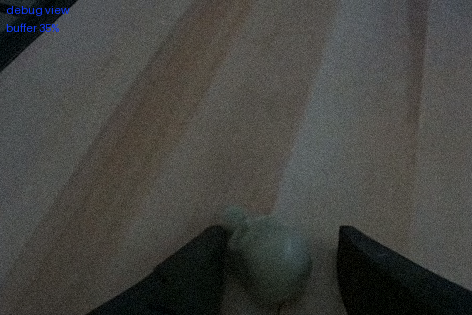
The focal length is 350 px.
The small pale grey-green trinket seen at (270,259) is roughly 2.3 cm across.
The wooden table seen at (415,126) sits 14.1 cm from the camera.
